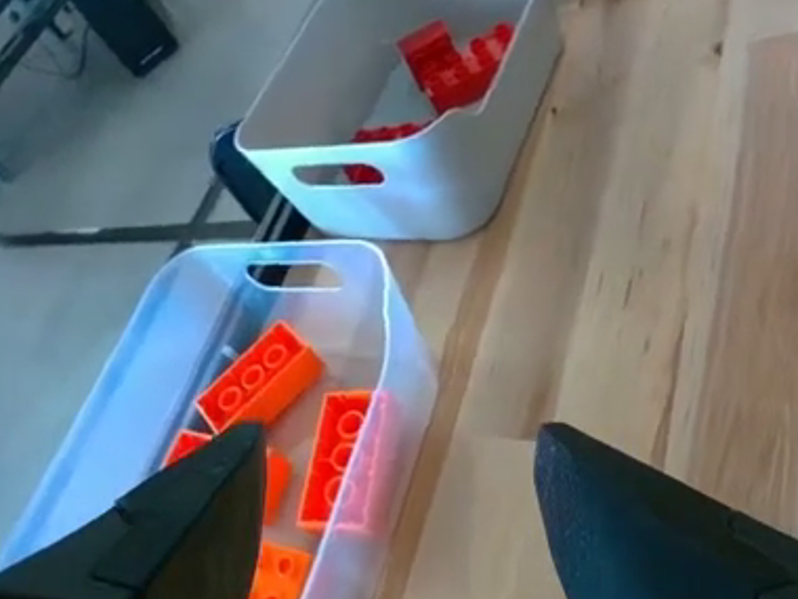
1. Suppose the image is a map with north at the bottom. Is the orange two-by-four studded brick located at (284, 562) north of the orange block located at (274, 373)?
A: no
B: yes
B
2. To crop the orange block located at (274, 373) out of the photo while keeping the orange two-by-four studded brick located at (284, 562), which edge should you trim from: top or bottom?
A: bottom
B: top
B
